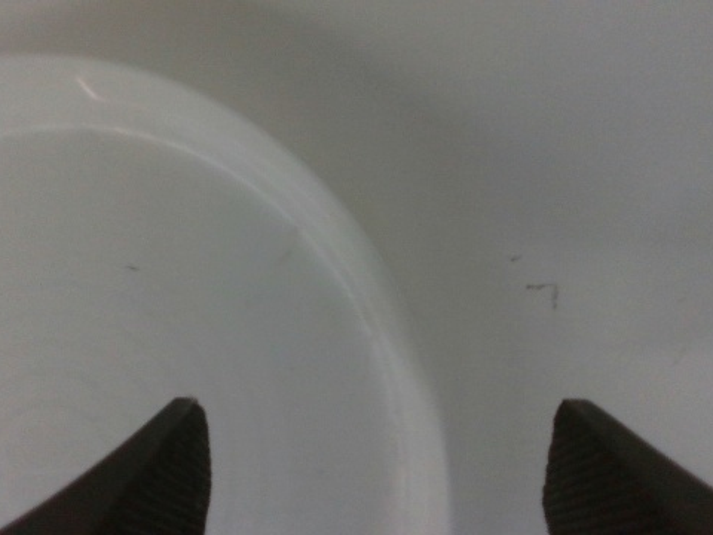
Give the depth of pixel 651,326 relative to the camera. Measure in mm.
138 mm
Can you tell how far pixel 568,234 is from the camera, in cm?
14 cm
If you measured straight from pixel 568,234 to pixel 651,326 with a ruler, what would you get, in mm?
25 mm
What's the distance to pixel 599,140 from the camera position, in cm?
14 cm
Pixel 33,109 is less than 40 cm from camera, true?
yes
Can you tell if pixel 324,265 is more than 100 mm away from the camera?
yes
